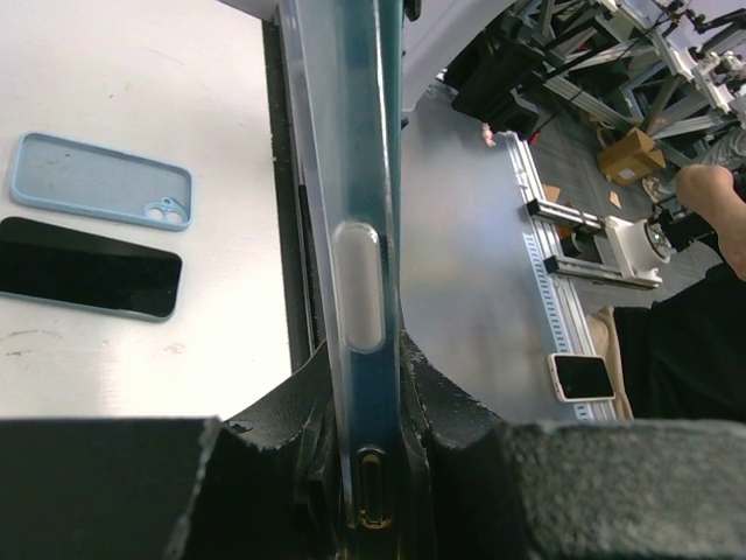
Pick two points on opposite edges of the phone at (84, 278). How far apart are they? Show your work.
Physical size: about 6.7 cm
Opposite edges: (80, 306), (93, 234)
Size in pixels = sqrt((93 - 80)^2 + (306 - 234)^2) = 73 px
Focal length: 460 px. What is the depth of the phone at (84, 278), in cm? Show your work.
Distance from the camera = focal length * physical size / size in pixels = 460 * 6.7 / 73 = 42.2 cm
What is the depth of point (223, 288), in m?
0.471
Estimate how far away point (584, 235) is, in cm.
96.3
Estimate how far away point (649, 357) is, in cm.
87.8
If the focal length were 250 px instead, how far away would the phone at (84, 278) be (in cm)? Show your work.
Distance from the camera = focal length * physical size / size in pixels = 250 * 6.7 / 73 = 22.9 cm
